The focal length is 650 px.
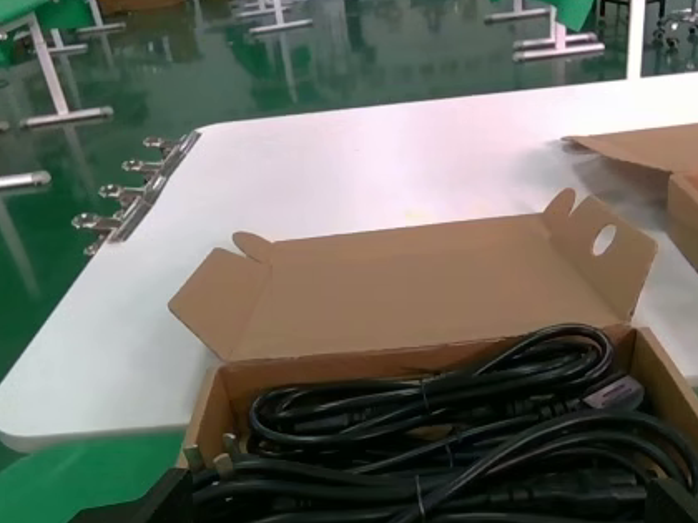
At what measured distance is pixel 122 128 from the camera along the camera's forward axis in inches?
143.79

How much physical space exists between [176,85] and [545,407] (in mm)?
4295

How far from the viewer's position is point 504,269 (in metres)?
0.466

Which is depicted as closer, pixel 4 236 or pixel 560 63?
pixel 4 236

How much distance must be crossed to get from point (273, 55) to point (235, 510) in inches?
181.11

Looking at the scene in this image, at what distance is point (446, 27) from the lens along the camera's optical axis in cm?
466.9

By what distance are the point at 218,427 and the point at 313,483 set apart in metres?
0.096

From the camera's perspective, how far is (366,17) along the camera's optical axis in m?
5.237

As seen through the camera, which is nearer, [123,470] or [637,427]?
[637,427]

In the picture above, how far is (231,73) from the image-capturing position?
4334 millimetres

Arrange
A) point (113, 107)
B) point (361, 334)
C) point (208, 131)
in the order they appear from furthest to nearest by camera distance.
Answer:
point (113, 107) > point (208, 131) > point (361, 334)

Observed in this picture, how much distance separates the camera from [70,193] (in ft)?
9.622

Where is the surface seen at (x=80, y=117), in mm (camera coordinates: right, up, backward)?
(-1567, 848, -3866)

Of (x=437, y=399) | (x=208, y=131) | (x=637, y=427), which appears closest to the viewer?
(x=637, y=427)

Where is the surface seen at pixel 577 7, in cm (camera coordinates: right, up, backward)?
(96.7, 107.7, -266.2)

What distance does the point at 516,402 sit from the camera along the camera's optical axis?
34.6cm

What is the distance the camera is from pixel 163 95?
4.111 m

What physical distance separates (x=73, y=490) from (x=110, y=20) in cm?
678.8

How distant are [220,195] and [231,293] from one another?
27.8 centimetres

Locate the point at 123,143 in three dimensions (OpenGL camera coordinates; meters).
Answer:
(-1.162, 0.612, -3.420)

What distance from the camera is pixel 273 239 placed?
23.66 inches

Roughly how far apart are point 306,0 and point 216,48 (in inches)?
58.67

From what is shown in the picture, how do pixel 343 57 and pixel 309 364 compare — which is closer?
pixel 309 364
